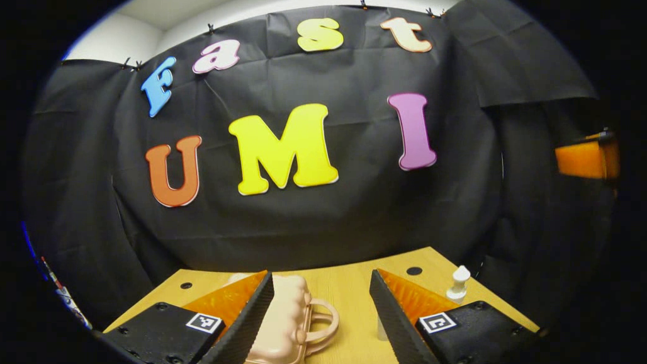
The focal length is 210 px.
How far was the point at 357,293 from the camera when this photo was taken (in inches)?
18.12

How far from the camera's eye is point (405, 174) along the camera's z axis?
60.4cm

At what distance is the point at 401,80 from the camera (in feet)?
1.900

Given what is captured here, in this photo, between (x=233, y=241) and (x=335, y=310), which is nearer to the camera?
(x=335, y=310)

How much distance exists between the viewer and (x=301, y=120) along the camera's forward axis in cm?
58.5

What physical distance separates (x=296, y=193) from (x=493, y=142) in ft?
2.502

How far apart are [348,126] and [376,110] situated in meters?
0.113

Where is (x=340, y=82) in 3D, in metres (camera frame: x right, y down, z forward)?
(0.054, -0.379, 0.589)

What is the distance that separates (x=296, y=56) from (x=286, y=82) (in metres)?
0.129

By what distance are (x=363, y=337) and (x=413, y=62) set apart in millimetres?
967

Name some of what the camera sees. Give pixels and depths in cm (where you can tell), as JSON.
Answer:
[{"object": "closed pink suitcase", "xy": [288, 330], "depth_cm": 21.3}, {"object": "wooden table", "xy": [354, 362]}]

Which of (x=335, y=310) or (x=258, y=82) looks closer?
(x=335, y=310)

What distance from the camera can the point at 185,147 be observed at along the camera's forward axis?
58.3cm

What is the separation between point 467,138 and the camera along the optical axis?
59.1 cm

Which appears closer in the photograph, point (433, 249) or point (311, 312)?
point (311, 312)

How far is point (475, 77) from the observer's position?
1.669ft

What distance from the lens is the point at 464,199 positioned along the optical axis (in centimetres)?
61.6

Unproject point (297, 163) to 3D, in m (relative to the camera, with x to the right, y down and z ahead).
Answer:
(-0.078, -0.063, 0.588)
